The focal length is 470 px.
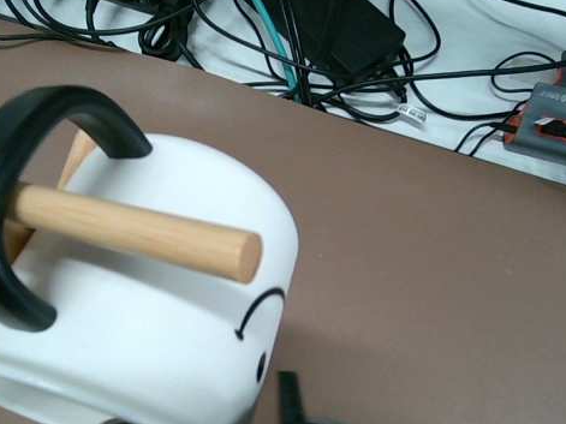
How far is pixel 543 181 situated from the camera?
0.49 metres

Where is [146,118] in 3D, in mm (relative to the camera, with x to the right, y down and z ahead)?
(-138, -94, 467)

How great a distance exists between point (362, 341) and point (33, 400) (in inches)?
12.00

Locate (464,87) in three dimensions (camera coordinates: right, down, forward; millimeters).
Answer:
(200, -138, 533)

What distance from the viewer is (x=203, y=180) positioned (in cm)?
13.4

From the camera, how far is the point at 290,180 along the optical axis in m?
0.46

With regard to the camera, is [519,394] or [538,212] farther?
[538,212]

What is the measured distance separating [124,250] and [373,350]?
353mm

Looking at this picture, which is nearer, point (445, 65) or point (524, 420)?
point (524, 420)

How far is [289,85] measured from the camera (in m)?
0.50

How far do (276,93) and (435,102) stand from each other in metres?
0.17

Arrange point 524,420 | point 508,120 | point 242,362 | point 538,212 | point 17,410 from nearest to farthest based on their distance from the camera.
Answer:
point 242,362 < point 17,410 < point 524,420 < point 538,212 < point 508,120

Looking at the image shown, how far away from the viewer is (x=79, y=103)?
110 millimetres

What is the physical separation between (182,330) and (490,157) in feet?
1.54

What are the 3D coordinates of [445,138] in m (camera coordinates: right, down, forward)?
(0.172, -0.077, 0.508)

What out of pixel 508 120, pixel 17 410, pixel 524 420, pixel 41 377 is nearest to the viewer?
pixel 41 377

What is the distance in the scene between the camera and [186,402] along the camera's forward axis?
0.363 feet

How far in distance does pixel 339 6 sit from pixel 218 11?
139mm

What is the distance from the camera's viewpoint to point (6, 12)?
1.655ft

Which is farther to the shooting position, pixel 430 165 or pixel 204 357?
pixel 430 165

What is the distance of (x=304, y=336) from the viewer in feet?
1.33

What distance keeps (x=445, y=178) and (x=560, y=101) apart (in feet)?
0.45

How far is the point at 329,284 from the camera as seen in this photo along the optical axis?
1.397 ft
